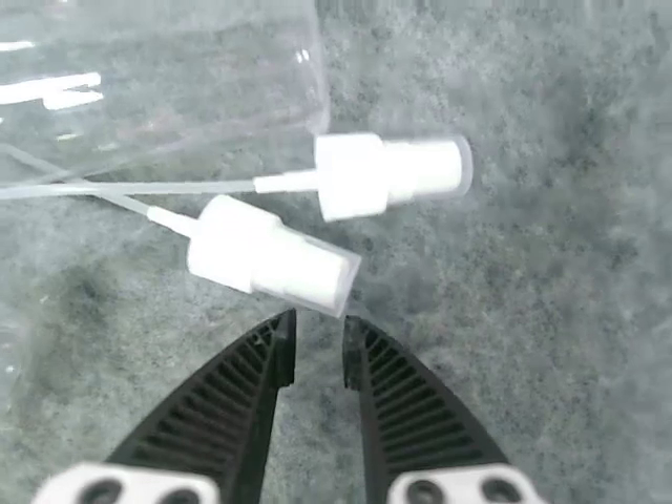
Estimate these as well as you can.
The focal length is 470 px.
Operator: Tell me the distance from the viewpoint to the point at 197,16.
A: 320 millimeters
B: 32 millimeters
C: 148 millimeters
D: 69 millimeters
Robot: C
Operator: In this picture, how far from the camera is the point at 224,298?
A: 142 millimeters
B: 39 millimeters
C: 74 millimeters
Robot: A
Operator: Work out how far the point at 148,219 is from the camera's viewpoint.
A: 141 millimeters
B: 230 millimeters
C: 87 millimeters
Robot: A
